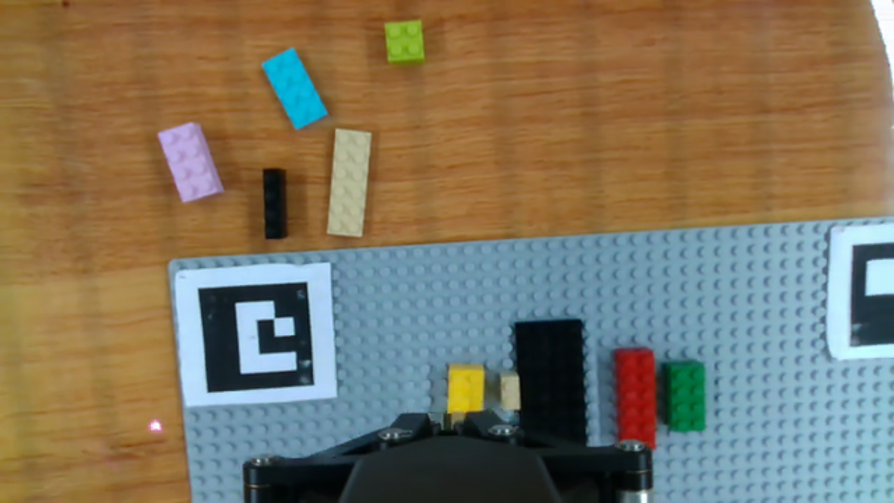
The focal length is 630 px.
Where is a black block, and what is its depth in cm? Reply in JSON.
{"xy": [548, 340], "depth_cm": 29.9}
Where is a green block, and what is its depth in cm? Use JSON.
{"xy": [685, 372], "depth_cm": 29.8}
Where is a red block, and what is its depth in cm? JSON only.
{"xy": [634, 361], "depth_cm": 29.7}
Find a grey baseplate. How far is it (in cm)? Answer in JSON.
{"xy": [703, 294], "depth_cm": 30.5}
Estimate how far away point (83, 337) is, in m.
0.300
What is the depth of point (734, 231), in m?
0.302
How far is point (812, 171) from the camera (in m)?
0.301
